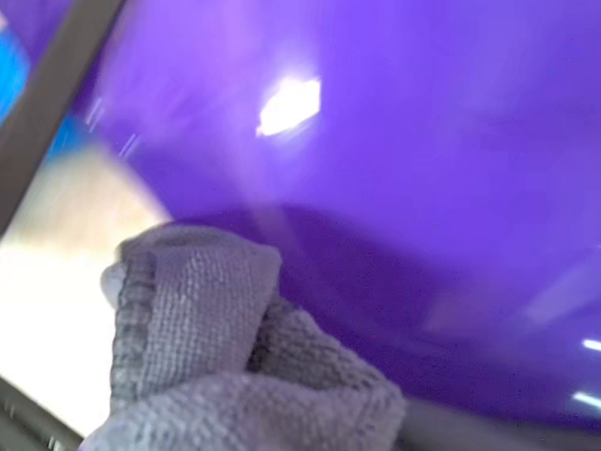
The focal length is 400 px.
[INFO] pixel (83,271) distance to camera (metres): 0.28
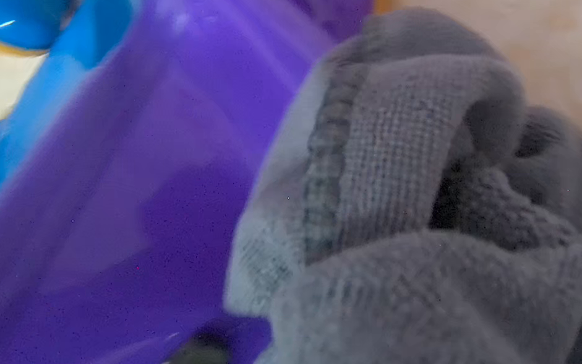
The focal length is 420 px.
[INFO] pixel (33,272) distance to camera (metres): 0.15
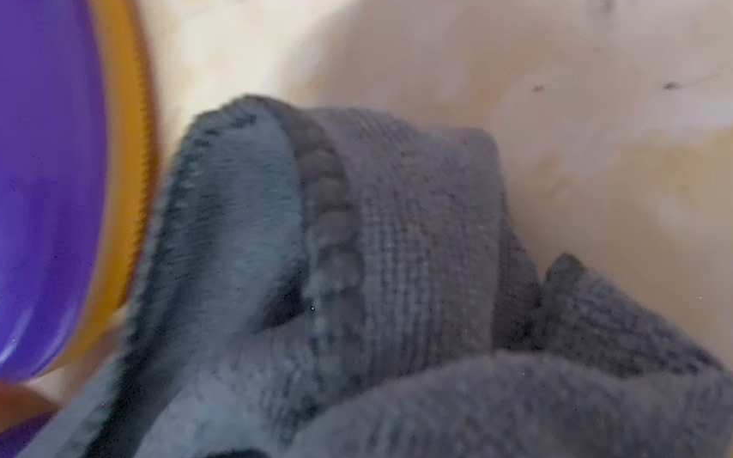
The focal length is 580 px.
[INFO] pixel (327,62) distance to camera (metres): 0.14
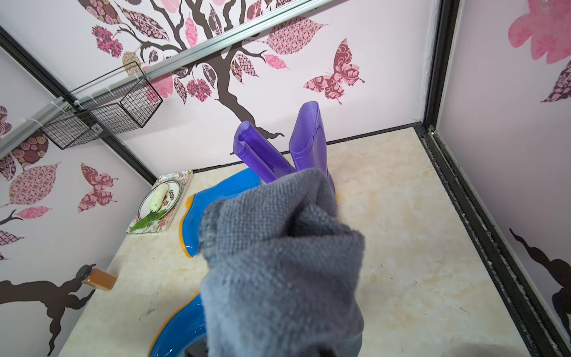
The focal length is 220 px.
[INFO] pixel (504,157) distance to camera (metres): 0.47
